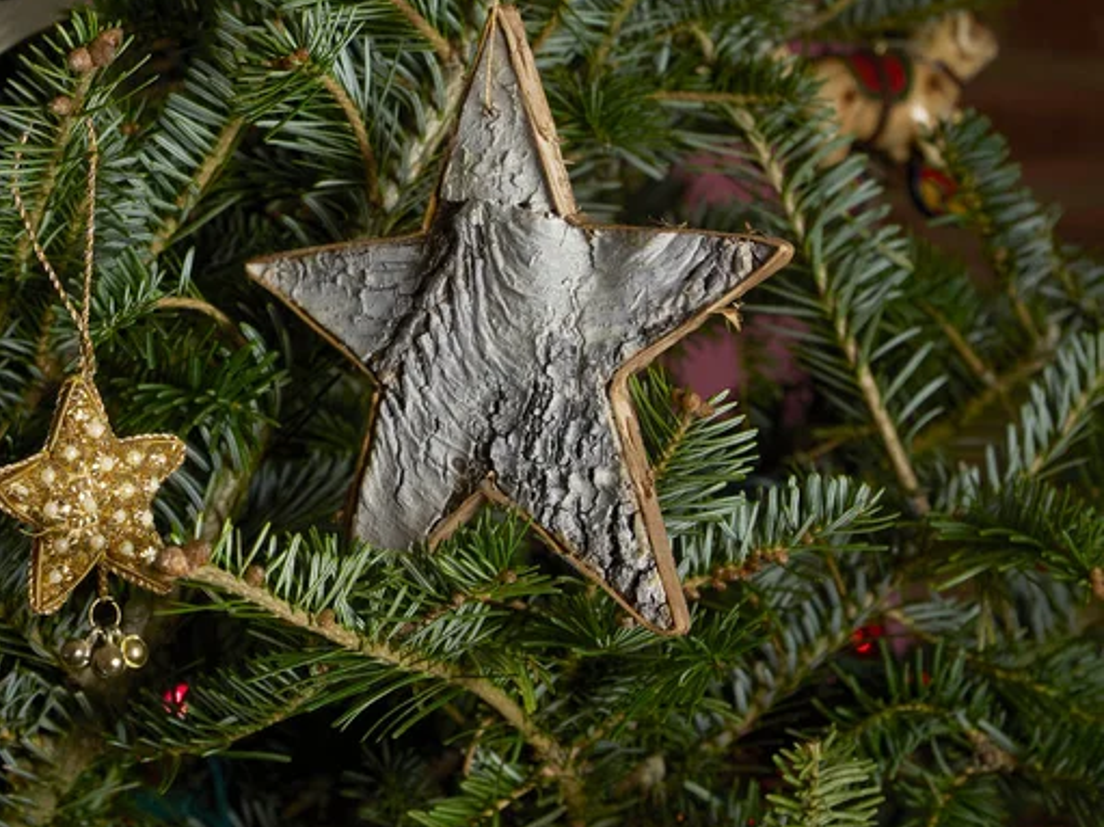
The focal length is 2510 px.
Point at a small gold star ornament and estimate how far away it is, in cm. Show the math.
Pixel: (87, 486)
Edges: (83, 50), (104, 676)
Apparent size = √((104 − 83)² + (676 − 50)²) = 626 px
Actual size ≈ 13.0 cm
Depth = focal length × actual size / apparent size = 2510 × 13.0 / 626 = 52.1 cm
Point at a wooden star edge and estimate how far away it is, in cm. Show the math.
Pixel: (618, 378)
Edges: (493, 11), (640, 625)
Apparent size = √((640 − 493)² + (625 − 11)²) = 631 px
Actual size ≈ 13.6 cm
Depth = focal length × actual size / apparent size = 2510 × 13.6 / 631 = 54.1 cm
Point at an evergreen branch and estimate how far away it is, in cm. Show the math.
Pixel: (830, 299)
Edges: (739, 109), (925, 510)
Apparent size = √((925 − 739)² + (510 − 109)²) = 442 px
Actual size ≈ 11.1 cm
Depth = focal length × actual size / apparent size = 2510 × 11.1 / 442 = 63.0 cm
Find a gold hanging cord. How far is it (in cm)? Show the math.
Pixel: (87, 255)
Edges: (27, 132), (87, 378)
Apparent size = √((87 − 27)² + (378 − 132)²) = 253 px
Actual size ≈ 5.4 cm
Depth = focal length × actual size / apparent size = 2510 × 5.4 / 253 = 53.6 cm
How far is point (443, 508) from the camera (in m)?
0.540
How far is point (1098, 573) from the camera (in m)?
0.540
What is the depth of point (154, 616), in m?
0.563
